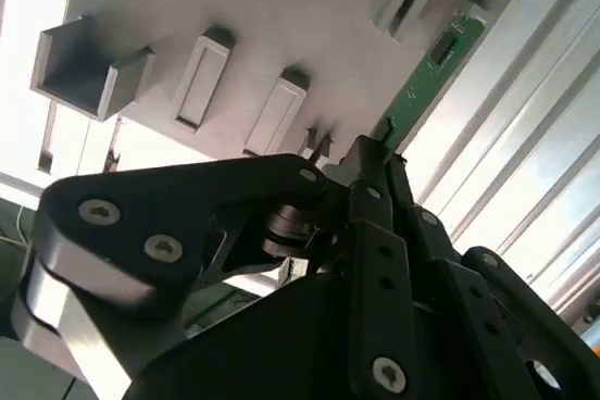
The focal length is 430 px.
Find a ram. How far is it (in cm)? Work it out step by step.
Pixel: (433, 73)
Edge pixels: (381, 140), (473, 18)
Apparent span = √((473 - 381)² + (140 - 18)²) = 153 px
Real span ≈ 5.4 cm
Depth = focal length × real span / apparent span = 430 × 5.4 / 153 = 15.2 cm
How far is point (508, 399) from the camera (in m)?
0.069
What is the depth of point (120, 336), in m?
0.068
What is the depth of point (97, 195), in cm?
7.8
